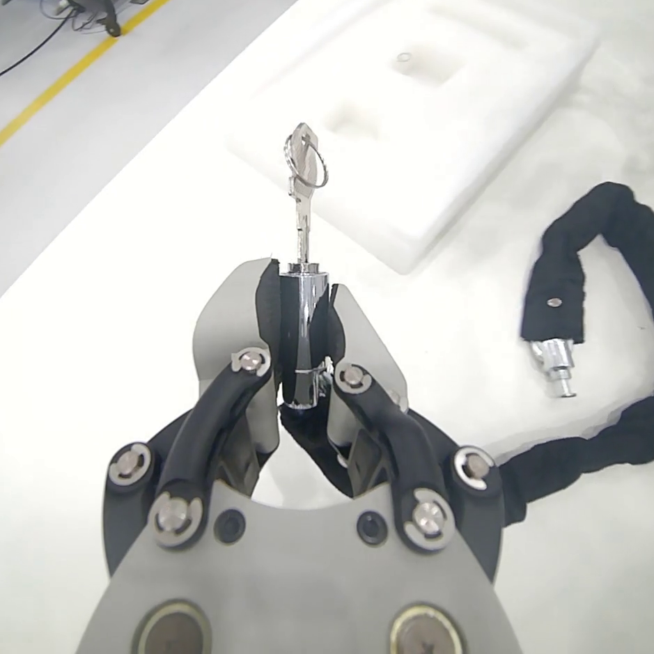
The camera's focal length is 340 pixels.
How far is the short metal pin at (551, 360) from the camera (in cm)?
21.1
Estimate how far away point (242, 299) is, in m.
0.10
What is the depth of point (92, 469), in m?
0.20
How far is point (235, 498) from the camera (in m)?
0.06
